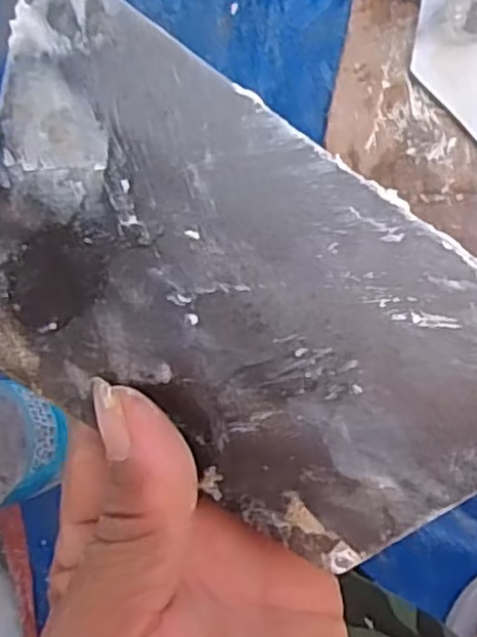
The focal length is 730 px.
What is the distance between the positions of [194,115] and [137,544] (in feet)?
0.31

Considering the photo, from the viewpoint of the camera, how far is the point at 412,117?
2.008ft

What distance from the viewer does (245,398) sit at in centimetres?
17.0

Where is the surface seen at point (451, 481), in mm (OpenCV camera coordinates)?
(50, 38, 167)

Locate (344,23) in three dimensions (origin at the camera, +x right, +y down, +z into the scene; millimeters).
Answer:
(96, -266, 651)

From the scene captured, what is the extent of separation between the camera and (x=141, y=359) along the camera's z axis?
0.567ft

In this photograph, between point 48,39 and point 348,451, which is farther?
point 348,451

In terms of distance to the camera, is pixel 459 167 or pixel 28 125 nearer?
pixel 28 125

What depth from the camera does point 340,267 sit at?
0.488 feet

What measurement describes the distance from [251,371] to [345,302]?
2.8cm

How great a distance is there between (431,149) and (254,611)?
48.8 centimetres

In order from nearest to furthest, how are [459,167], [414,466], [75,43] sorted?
[75,43] < [414,466] < [459,167]

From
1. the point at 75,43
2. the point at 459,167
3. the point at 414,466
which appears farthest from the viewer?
the point at 459,167

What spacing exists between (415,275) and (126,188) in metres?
0.06

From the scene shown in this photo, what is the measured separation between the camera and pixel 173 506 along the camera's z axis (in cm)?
16.7

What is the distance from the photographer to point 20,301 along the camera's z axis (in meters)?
0.17

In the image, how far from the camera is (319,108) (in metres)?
0.64

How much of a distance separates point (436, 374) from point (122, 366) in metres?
0.07

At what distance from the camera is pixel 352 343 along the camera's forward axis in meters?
0.16

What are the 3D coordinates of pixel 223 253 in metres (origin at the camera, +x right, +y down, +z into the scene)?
(-0.003, -0.014, 0.154)

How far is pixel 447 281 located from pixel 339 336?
26mm

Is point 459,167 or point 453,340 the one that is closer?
point 453,340

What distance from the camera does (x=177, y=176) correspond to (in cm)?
14.9
